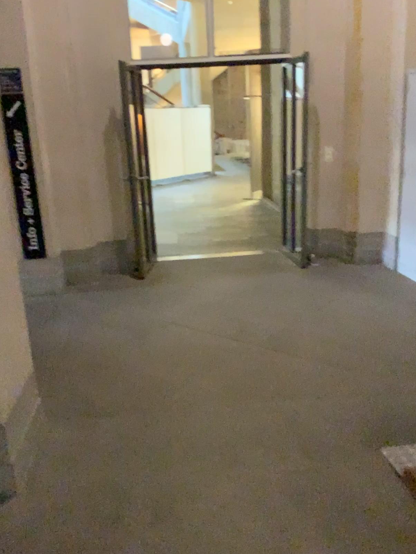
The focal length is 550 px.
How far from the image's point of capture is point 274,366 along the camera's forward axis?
357 cm

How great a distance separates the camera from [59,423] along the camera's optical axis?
2.98 metres

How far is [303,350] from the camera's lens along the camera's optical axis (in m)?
3.79

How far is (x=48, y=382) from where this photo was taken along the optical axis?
11.5ft

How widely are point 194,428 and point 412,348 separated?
1.72m

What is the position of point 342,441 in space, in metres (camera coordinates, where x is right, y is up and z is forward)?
(0.66, -0.81, 2.72)

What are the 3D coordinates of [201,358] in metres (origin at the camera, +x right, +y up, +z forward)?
(-0.04, -0.56, 3.74)

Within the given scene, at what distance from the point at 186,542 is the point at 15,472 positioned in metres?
0.84

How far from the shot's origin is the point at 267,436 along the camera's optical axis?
279 centimetres

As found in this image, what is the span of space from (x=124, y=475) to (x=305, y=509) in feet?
2.73

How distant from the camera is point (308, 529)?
2.15 meters

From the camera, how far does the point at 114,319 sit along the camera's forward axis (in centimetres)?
456

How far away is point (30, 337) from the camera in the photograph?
4.22 meters

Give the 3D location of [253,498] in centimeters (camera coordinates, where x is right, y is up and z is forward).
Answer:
(20, -94, 234)

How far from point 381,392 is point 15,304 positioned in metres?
2.06

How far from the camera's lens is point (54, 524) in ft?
7.33

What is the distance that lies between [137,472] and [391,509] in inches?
43.9
